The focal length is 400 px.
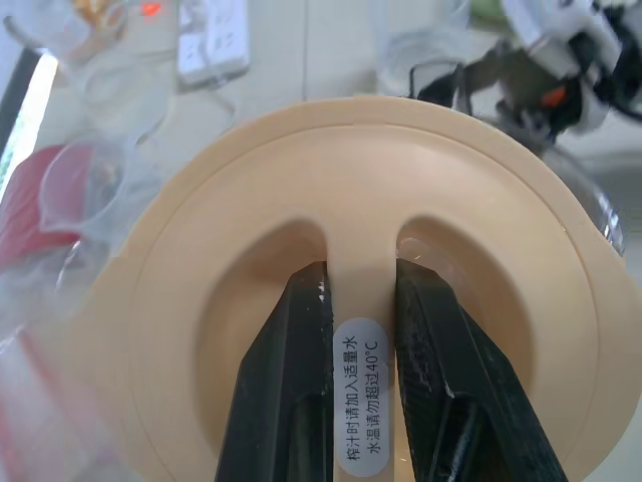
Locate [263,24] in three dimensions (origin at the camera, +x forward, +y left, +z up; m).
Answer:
(0.494, 0.073, 0.277)

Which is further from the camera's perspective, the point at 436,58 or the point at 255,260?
the point at 436,58

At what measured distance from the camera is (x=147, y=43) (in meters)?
0.521

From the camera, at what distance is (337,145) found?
0.321 feet

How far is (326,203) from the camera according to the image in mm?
95

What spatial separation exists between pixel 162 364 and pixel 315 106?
0.242ft

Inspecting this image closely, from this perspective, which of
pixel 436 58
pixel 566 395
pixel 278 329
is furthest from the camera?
pixel 436 58

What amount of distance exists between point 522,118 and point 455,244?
203mm

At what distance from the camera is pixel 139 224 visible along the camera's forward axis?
96 mm

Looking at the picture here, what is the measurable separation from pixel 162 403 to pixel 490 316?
8.6 centimetres

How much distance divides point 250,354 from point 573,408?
79mm

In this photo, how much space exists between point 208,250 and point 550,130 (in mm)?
245

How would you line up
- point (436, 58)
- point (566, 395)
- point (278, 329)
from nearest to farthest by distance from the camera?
point (278, 329)
point (566, 395)
point (436, 58)

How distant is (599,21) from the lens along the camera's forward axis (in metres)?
0.199

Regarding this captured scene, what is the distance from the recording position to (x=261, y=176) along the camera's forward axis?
0.317ft

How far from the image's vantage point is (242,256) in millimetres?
97

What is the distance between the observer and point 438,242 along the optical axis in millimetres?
102

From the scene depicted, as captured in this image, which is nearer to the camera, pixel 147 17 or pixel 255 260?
pixel 255 260

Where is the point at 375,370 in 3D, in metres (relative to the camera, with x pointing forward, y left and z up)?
(0.088, -0.012, -0.028)

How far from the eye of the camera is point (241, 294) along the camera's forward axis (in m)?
0.104

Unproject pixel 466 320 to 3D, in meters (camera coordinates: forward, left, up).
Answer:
(0.072, -0.027, -0.014)

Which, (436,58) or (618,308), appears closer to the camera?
(618,308)
